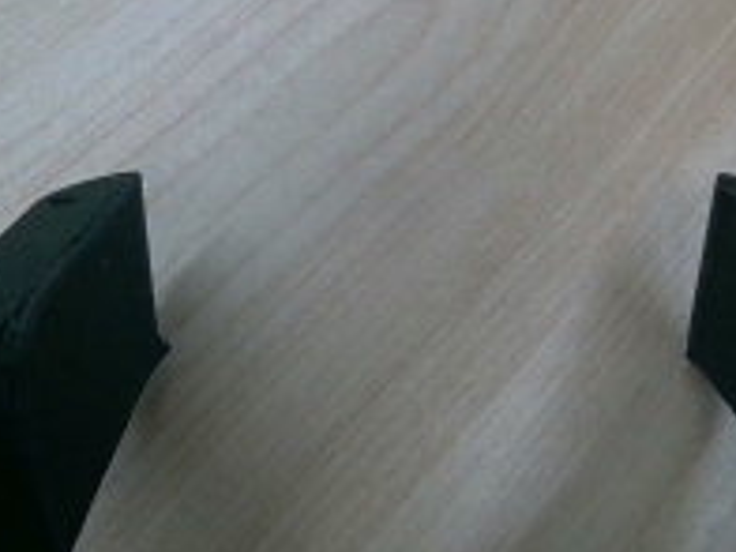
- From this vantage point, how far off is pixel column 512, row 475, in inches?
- 4.0 in.
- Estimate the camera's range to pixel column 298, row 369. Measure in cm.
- 10.4 cm.
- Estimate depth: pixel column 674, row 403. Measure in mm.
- 104 mm.
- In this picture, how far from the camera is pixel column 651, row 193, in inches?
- 4.4 in.
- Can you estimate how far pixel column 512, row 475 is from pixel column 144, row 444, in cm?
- 4.6 cm.
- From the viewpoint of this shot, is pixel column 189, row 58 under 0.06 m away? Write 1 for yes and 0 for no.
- 0
